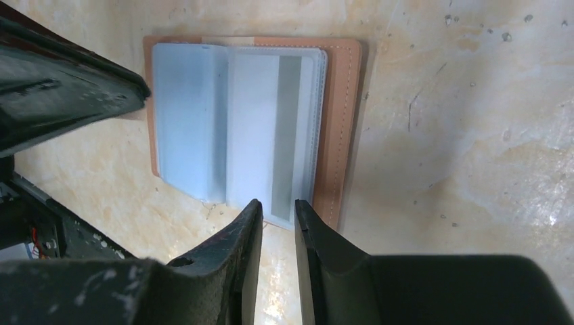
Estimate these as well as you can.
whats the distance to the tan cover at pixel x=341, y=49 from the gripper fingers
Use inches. Roughly 3.2 inches
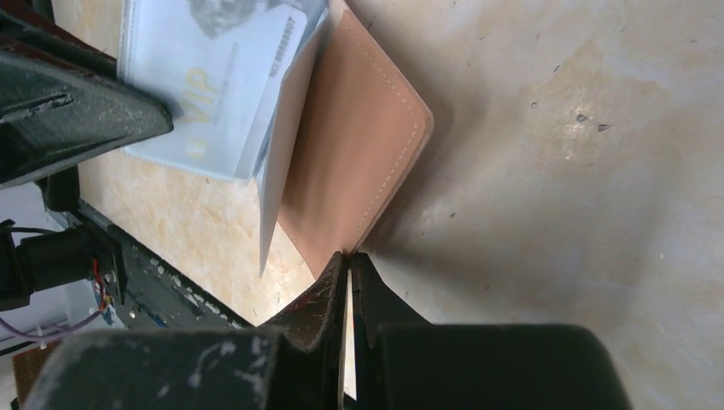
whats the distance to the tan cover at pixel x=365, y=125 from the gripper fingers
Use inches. Roughly 2.1 inches
